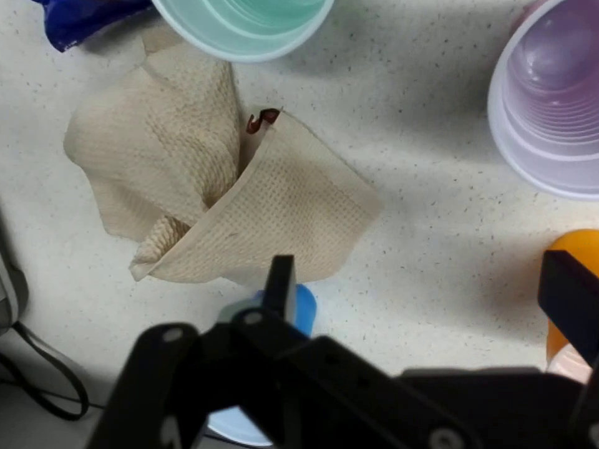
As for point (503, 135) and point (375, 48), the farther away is point (375, 48).
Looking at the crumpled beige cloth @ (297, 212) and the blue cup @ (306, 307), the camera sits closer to the crumpled beige cloth.
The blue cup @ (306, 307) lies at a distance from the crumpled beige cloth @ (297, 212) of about 0.11 m.
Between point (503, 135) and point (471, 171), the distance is 0.12 m.
